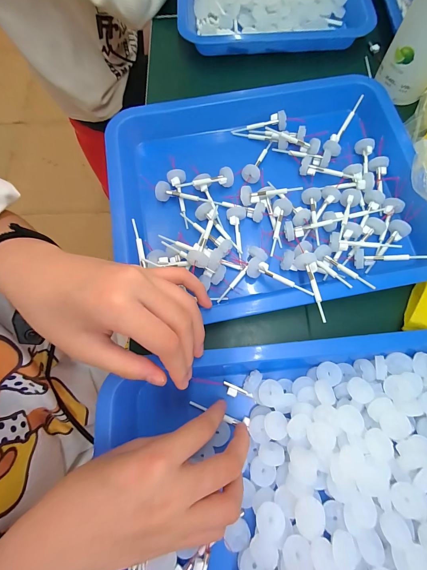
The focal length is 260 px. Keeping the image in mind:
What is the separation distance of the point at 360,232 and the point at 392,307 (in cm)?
8.6

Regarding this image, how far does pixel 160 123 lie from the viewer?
31.7 cm

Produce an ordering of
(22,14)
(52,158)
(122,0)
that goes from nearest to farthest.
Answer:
(122,0), (22,14), (52,158)

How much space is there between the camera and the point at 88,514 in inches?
6.26

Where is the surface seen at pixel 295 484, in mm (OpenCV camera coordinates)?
(63, 149, 192)

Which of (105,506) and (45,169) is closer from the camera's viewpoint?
(105,506)

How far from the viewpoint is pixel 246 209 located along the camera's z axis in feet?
0.928

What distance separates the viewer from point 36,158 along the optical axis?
1.323 m

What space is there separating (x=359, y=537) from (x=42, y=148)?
1.670 m

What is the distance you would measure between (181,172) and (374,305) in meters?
0.257

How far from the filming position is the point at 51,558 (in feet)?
0.512

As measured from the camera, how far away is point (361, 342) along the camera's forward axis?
220mm

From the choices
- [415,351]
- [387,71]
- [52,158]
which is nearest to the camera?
[415,351]

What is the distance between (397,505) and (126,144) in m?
0.430

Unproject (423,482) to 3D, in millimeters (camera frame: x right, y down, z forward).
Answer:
(163, 150, 188)

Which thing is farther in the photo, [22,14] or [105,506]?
[22,14]

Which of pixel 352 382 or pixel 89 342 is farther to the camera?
pixel 352 382

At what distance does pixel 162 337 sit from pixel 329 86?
0.351 m

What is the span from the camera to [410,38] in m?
0.266

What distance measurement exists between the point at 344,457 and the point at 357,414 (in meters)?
0.033

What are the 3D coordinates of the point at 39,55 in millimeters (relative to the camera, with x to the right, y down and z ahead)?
(-345, -465, 556)

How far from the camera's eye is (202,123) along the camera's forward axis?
32.0 cm

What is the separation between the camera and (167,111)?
12.17 inches
